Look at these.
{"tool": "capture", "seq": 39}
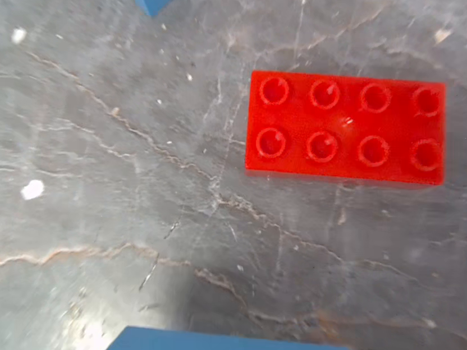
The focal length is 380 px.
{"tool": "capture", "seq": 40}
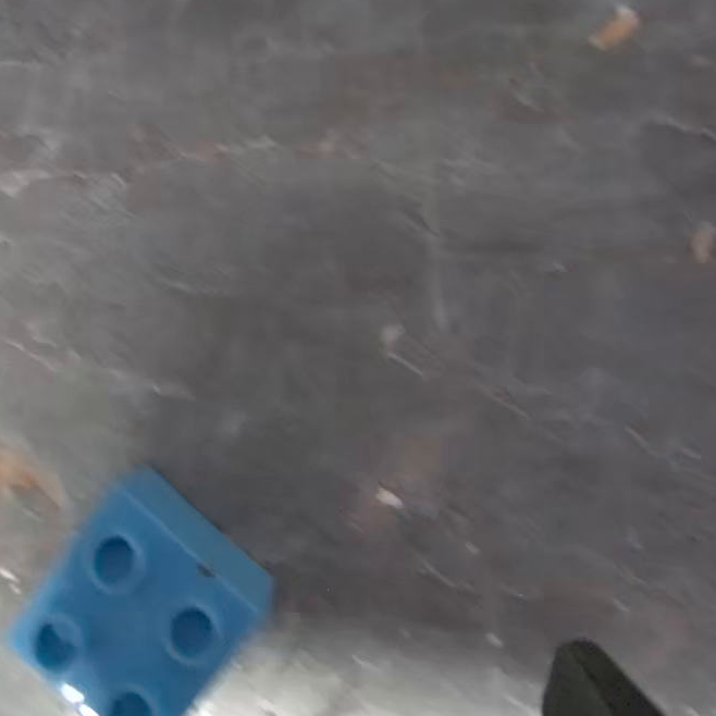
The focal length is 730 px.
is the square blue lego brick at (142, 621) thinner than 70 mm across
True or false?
True.
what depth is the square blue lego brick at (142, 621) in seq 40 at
121 mm.
